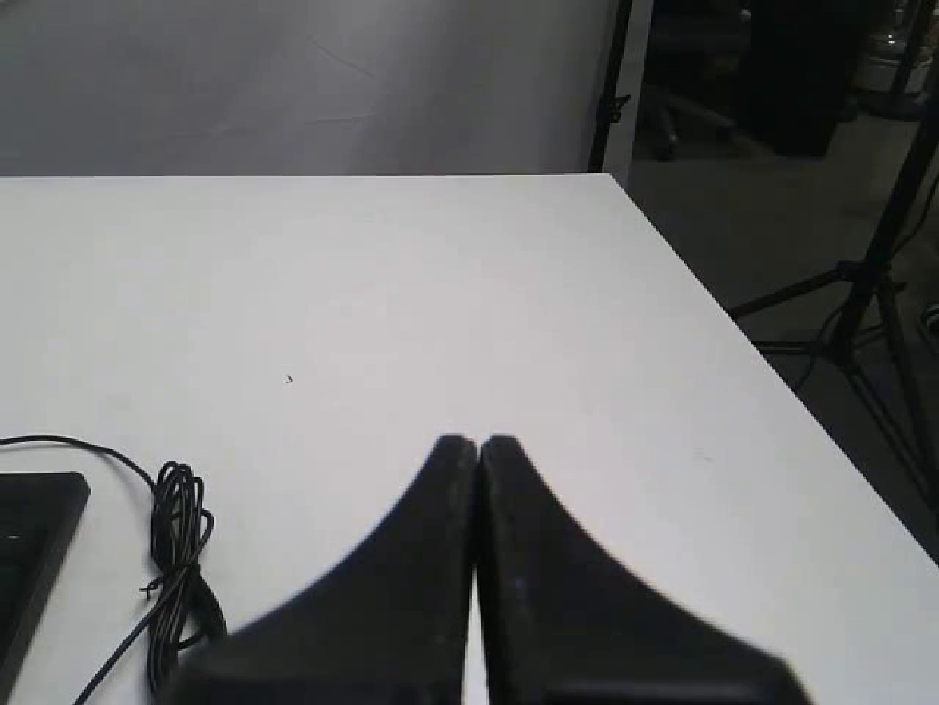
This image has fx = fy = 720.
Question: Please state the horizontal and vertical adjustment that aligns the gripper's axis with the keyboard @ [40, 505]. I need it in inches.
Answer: Left 6.9 inches, then down 4.1 inches.

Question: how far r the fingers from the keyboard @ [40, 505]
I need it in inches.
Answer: 10.2 inches.

